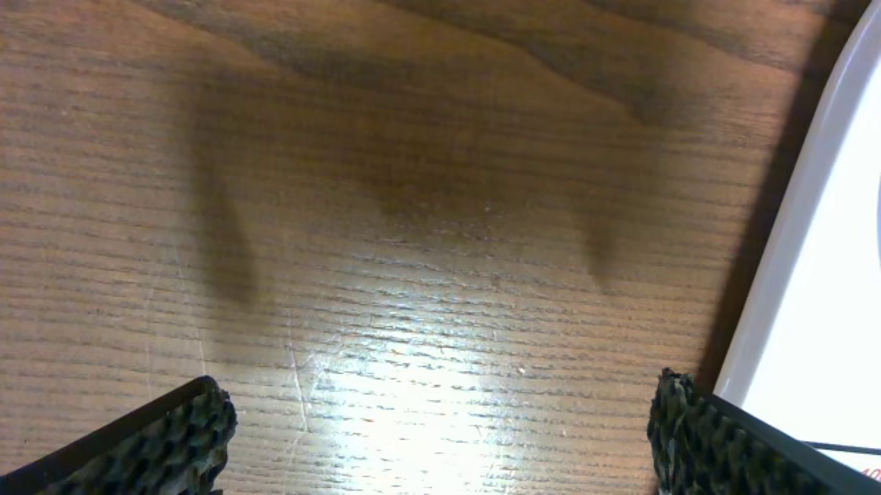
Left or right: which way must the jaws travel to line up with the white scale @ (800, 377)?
Right

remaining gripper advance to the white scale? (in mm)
17 mm

